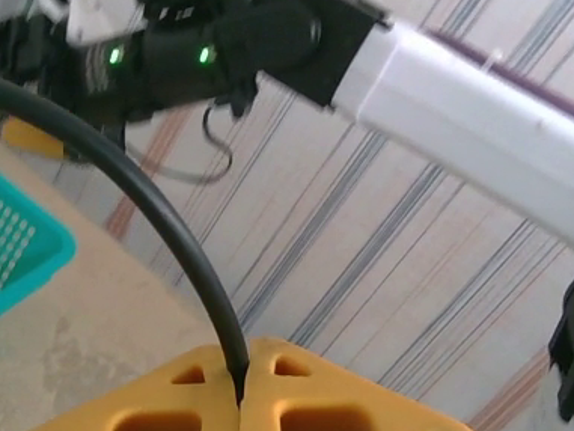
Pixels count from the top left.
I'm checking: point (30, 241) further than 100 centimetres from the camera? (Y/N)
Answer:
N
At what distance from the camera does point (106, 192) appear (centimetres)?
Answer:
82.2 centimetres
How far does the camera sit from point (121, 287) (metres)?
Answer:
0.697 metres
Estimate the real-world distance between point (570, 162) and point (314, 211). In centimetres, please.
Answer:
44.4 centimetres
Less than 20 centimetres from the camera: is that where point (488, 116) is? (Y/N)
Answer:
N
